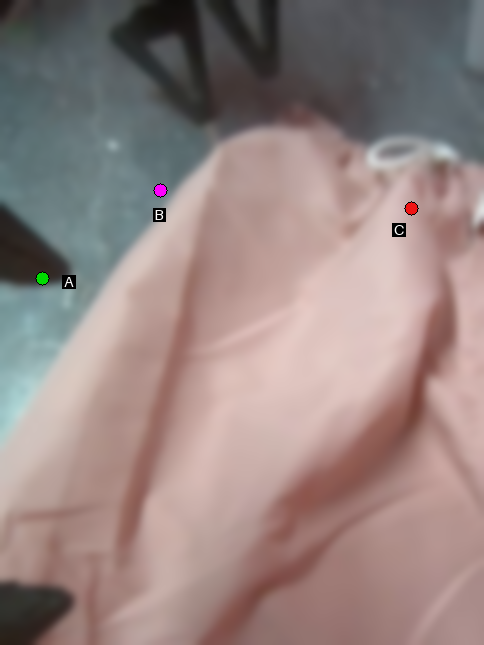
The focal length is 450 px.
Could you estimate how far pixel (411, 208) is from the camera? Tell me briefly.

About 28.7 cm.

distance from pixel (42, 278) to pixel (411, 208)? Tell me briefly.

Approximately 23.7 cm.

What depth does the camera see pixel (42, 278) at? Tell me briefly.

Roughly 10.2 cm from the viewpoint.

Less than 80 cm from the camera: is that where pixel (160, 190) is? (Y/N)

Y

